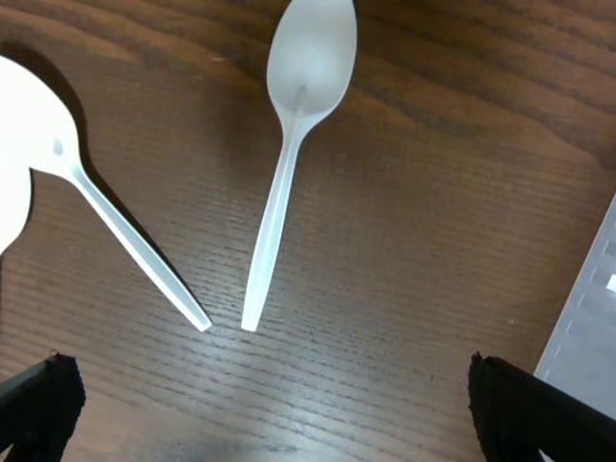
- Someone wants to drag the white perforated plastic tray @ [610, 353] to the white spoon @ [23, 111]. Do they drag it right or left in the picture?
- Left
- Looking at this image, if the gripper moves 290 mm forward, will the fingertips stop short of the white spoon @ [23, 111]? Return a boolean.
- False
